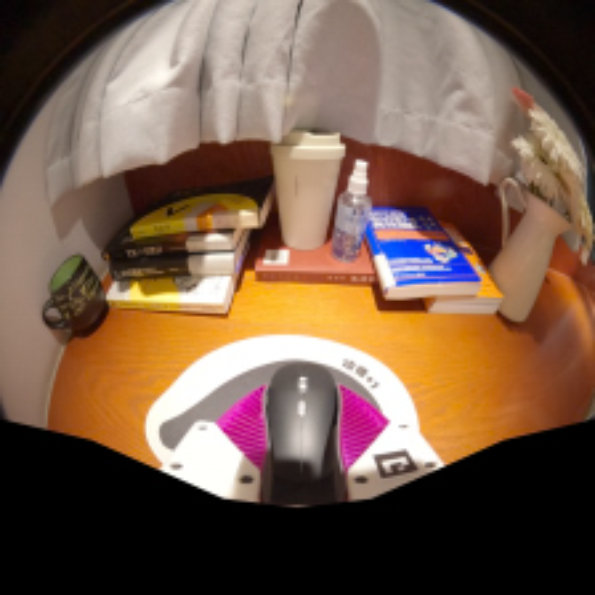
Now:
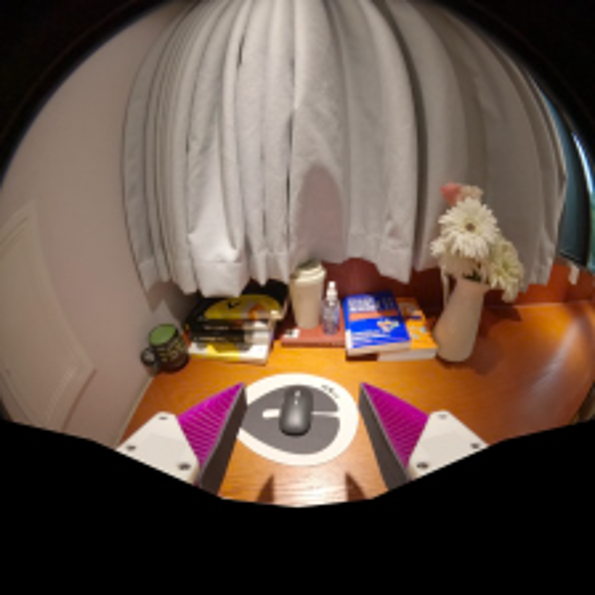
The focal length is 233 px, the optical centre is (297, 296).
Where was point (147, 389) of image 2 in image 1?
[59, 366]
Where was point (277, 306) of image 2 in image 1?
[252, 206]
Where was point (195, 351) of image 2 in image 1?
[114, 297]
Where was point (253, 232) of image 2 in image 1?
[220, 48]
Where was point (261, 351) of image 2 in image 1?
[219, 290]
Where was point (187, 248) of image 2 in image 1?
[98, 102]
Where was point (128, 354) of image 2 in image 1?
[29, 312]
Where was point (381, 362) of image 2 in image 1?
[433, 314]
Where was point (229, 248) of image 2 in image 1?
[165, 70]
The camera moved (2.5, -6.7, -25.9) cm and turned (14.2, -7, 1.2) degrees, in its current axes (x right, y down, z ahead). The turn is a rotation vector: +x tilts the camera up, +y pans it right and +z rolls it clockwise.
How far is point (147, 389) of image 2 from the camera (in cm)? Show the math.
Match in image 1: (59, 366)
Lens distortion: too large to triangulate
Depth ~ 45.6 cm
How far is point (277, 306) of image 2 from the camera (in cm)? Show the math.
Match in image 1: (252, 206)
Lens distortion: too large to triangulate
Depth ~ 55.8 cm
